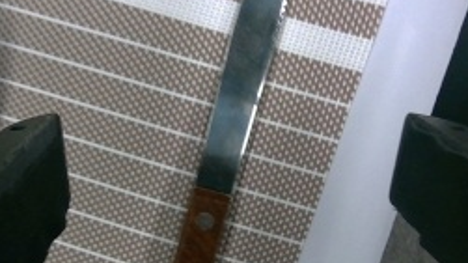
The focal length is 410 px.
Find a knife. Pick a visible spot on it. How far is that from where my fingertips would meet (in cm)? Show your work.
Where the fingertips would meet: at (237, 158), depth ≈ 11.2 cm
Knife: at (226, 159), depth ≈ 13.8 cm
Ahead = object depth - fingertip depth = 13.8 - 11.2 = 2.6 cm
Right of the fingertips ≈ -0.1 cm
Down from the fingertips ≈ 0.1 cm
Distance = √(ahead² + right² + down²) = √(2.6² + (-0.1)² + 0.1²) = 2.6 cm
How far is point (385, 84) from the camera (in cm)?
13.9
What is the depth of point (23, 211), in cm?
7.7
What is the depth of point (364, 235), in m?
0.144
